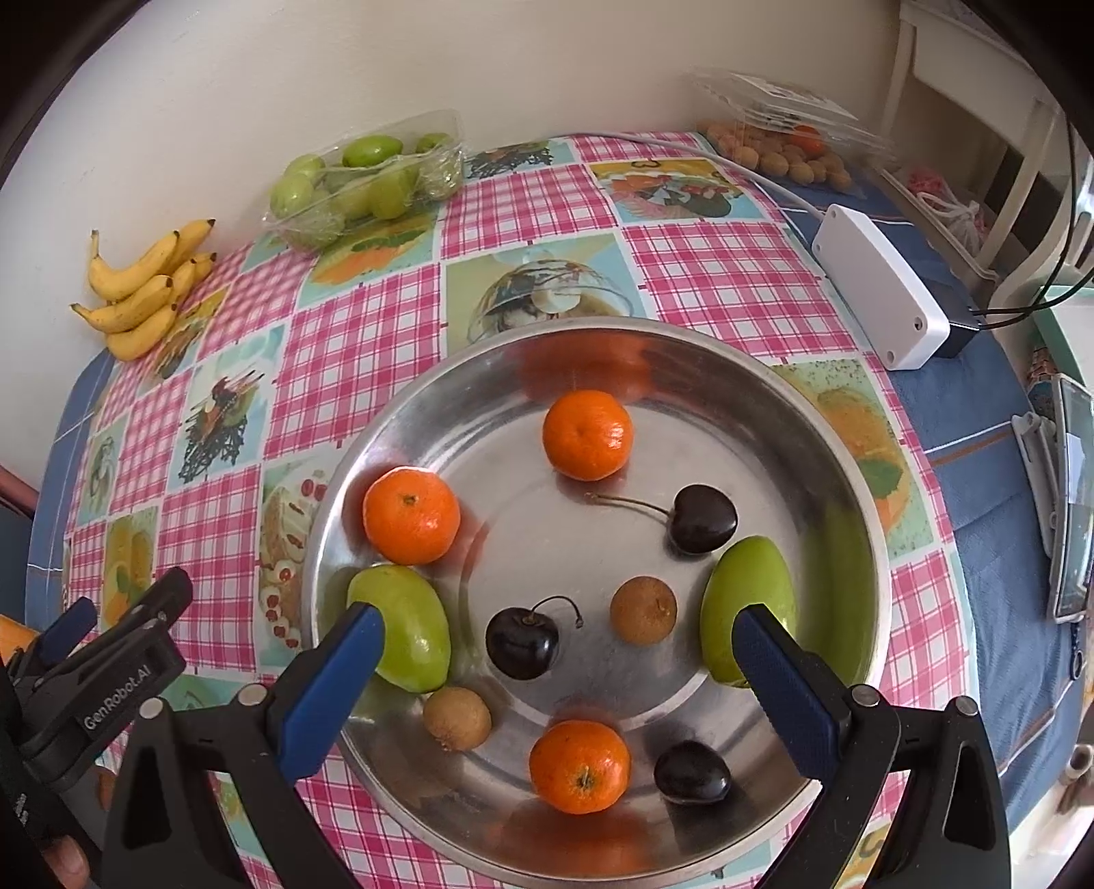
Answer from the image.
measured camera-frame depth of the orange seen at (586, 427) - 0.161 m
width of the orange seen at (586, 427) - 0.036 m
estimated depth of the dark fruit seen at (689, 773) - 0.116 m
